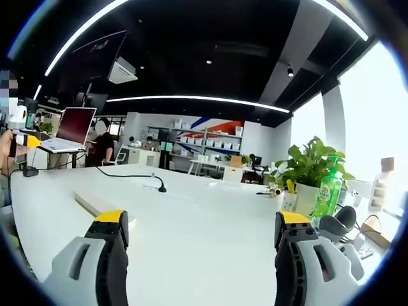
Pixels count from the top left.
**Pick the nearer of the potted plant near (312, 169) and the person near (102, 145).**
The potted plant near (312, 169) and the person near (102, 145) differ in depth, and the closer of them is the potted plant.

**In terms of depth, which comes first from the camera: point (221, 67) or point (224, 222)?**
Between point (224, 222) and point (221, 67), the nearer to the camera turns out to be point (224, 222).

**Where along the depth axis is point (272, 192), counting from the camera?**
From where the picture was taken, point (272, 192) is about 29.2 inches away.

**Estimate depth: point (171, 146).**
Point (171, 146) appears at a camera distance of 159.3 inches.

